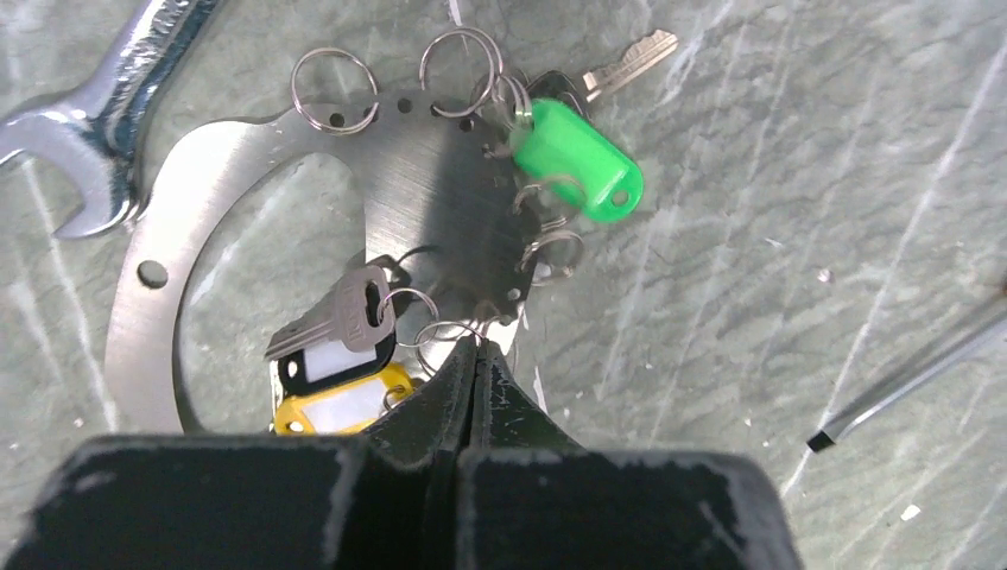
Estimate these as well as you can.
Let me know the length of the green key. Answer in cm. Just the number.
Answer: 4.1
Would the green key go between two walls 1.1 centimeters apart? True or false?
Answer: false
